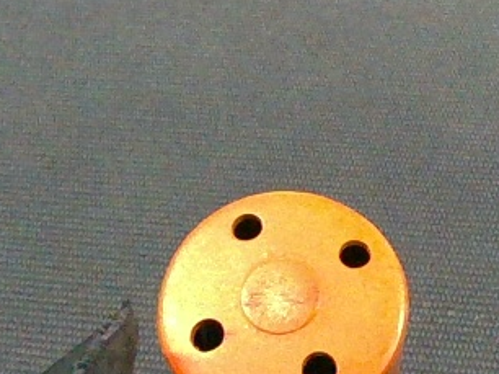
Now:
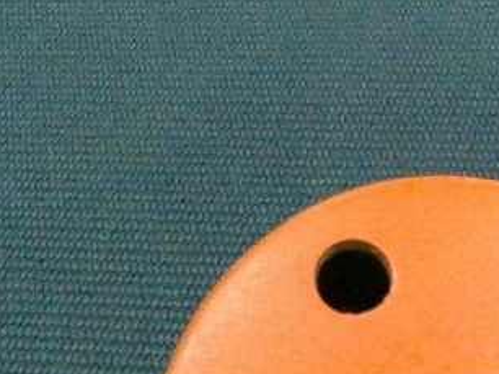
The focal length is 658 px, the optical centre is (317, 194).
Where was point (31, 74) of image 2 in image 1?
[139, 132]
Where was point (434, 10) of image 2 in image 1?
[418, 103]
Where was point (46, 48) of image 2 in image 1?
[149, 115]
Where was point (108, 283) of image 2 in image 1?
hidden
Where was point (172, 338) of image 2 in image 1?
hidden
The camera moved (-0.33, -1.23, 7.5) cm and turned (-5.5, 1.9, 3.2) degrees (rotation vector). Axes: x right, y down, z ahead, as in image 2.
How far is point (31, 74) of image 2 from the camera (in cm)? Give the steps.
In image 1: (139, 132)
Lens distortion: small
Without the rotation = (139, 132) rotated by (5.5, -1.9, -3.2) degrees = (108, 78)
Shift in x = 108 − 31 = 77 px
Pixels from centre = 108 − 317 = -209 px
Depth = (focal length × move right − pixels from centre × move ahead) ÷ shift = (658 × (-0.33) − (-209) × 7.5) ÷ 77 = (-217.14 − (-1567.5)) ÷ 77 = 1350.36 ÷ 77 = 17.5 cm
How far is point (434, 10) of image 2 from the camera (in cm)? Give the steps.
In image 1: (418, 103)
Lens distortion: small
Without the rotation = (418, 103) rotated by (5.5, -1.9, -3.2) degrees = (390, 33)
Shift in x = 390 − 434 = -44 px
Pixels from centre = 390 − 317 = 73 px
Depth = (focal length × move right − pixels from centre × move ahead) ÷ shift = (658 × (-0.33) − 73 × 7.5) ÷ (-44) = (-217.14 − 547.5) ÷ (-44) = -764.64 ÷ (-44) = 17.4 cm
